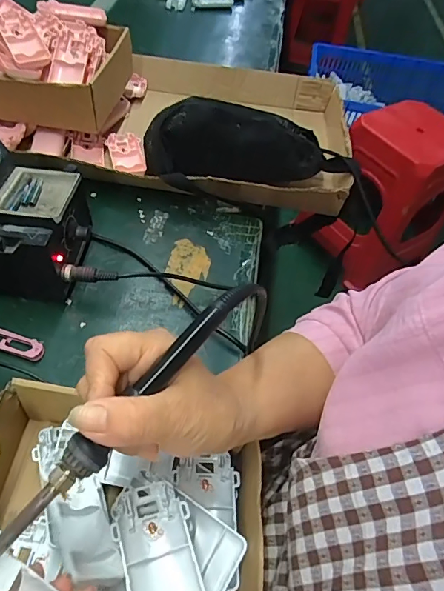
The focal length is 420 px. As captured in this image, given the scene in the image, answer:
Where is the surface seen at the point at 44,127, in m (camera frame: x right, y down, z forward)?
(-0.254, -0.239, 0.572)

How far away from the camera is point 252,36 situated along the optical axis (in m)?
0.926

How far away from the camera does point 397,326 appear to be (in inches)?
10.75

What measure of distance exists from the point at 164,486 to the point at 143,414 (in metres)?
0.112

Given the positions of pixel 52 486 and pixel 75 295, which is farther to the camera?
pixel 75 295

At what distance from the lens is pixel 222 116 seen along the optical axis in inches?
20.87

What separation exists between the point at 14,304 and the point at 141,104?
44.5 centimetres

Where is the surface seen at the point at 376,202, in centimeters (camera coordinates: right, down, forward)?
(42.6, -26.4, 124.6)

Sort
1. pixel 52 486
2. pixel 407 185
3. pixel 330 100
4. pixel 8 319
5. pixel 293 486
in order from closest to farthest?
pixel 52 486 < pixel 293 486 < pixel 8 319 < pixel 330 100 < pixel 407 185

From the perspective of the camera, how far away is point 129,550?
0.280 m

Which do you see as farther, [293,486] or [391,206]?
[391,206]

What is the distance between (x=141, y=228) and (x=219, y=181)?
0.116m

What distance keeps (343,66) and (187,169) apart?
160.6 centimetres

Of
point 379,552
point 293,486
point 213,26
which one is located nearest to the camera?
point 379,552

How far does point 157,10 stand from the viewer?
101.0 cm

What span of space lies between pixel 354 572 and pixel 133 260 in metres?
0.364

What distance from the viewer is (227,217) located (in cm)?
56.8

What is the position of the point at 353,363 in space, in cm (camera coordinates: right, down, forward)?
(8.6, 4.5, 29.7)

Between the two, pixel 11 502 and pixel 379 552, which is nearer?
pixel 379 552

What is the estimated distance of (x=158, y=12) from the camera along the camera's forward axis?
1001 millimetres

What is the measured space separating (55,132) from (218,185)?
0.825 ft

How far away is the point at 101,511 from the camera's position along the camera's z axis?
0.992ft

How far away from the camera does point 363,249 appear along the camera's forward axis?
4.557 ft
